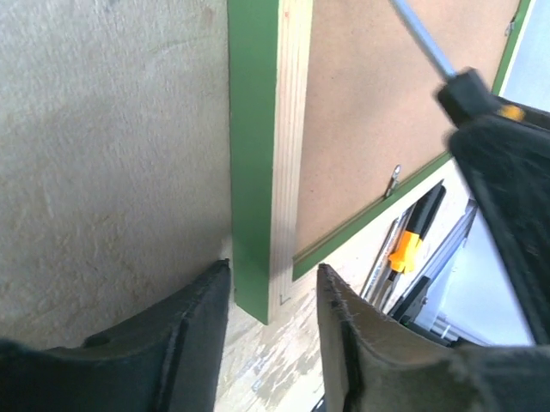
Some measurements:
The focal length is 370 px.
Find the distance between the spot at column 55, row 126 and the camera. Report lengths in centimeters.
9 centimeters.
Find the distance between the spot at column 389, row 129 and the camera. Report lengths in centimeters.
20 centimeters.
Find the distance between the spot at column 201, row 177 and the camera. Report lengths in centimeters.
12 centimeters.
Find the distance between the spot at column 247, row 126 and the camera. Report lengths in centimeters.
12 centimeters.
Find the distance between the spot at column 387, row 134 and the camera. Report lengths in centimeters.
20 centimeters.
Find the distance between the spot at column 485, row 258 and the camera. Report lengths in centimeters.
64 centimeters.
